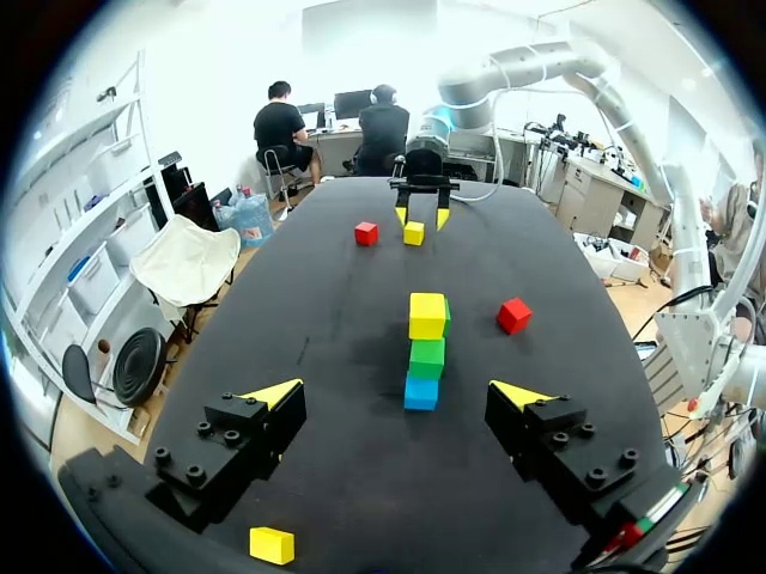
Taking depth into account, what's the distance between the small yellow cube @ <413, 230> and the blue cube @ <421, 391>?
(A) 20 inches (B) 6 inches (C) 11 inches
(C)

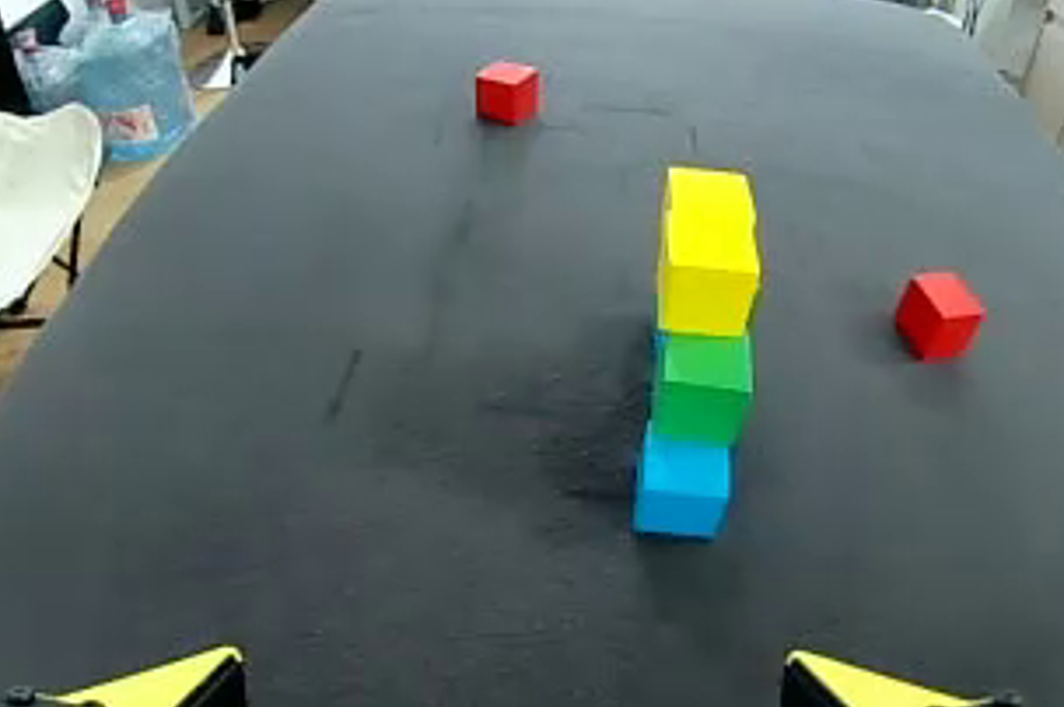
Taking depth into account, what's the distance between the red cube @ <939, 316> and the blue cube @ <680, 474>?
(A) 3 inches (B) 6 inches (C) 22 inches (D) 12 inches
(B)

